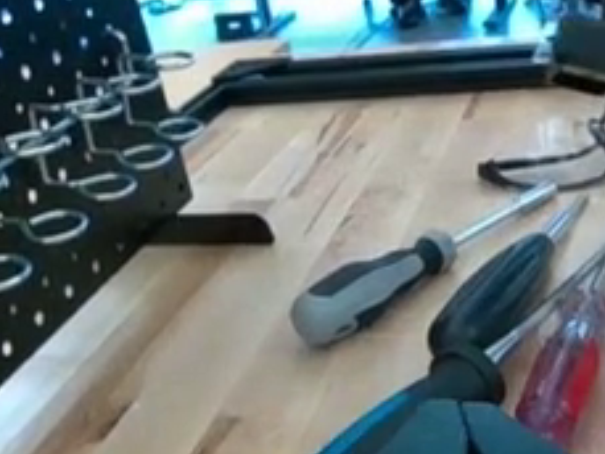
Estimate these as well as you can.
Question: I'd like to know which is nearer the camera: the spot at (270,85) or the spot at (574,233).
Answer: The closer one is the spot at (574,233).

Question: I'd like to know which is nearer the camera: the spot at (273,91) or the spot at (468,180).
Answer: The closer one is the spot at (468,180).

Question: I'd like to know which is nearer the camera: the spot at (273,75) or the spot at (450,230).
Answer: The closer one is the spot at (450,230).

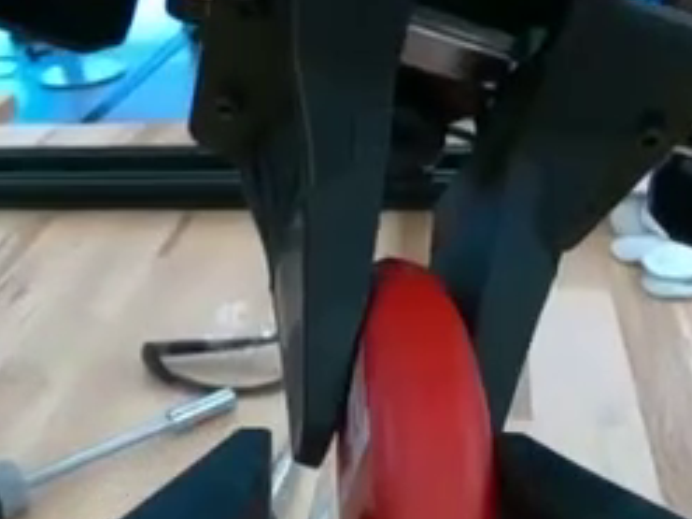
Question: I'd like to know which is nearer the camera: the spot at (183,180) or the spot at (606,371).
Answer: The closer one is the spot at (606,371).

Question: I'd like to know which is nearer the camera: the spot at (508,1) or the spot at (135,211).
Answer: The closer one is the spot at (508,1).

Question: I'd like to know which is nearer the camera: the spot at (225,200) or the spot at (326,206).
Answer: The closer one is the spot at (326,206).

